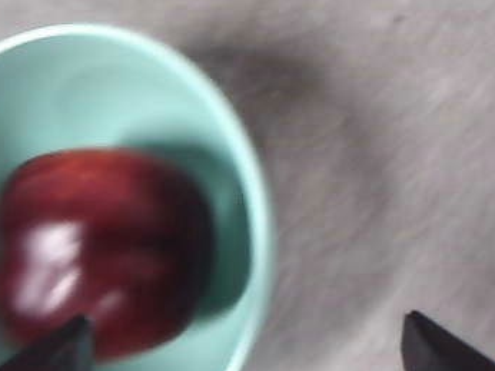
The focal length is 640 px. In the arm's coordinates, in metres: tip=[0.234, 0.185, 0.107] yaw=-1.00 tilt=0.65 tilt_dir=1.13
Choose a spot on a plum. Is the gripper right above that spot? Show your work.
Plum: pixel (102, 248)
Going straight down, the gripper lands at: (344, 318)
Error right in the image ~ -0.051 m
Error up in the image ~ 0.019 m
Image right, in the arm's axes = (cos(yaw), sin(yaw)) = (cos(-1.00), sin(-1.00)) = (0.540, -0.841)
Image up, in the arm's axes = (-sin(yaw), cos(yaw)) = (0.841, 0.540)
Move = error right * image right + error up * image up = -0.051 * (0.540, -0.841) + 0.019 * (0.841, 0.540) = (-0.012, 0.053) m
Goal = tip + move = (0.234, 0.185) + (-0.012, 0.053) = (0.222, 0.238) m
Length of the move = sqrt((-0.012)**2 + 0.053**2) = 0.054 m
Lined up (within 0.02 m)? 0.054 >= 0.02, so no
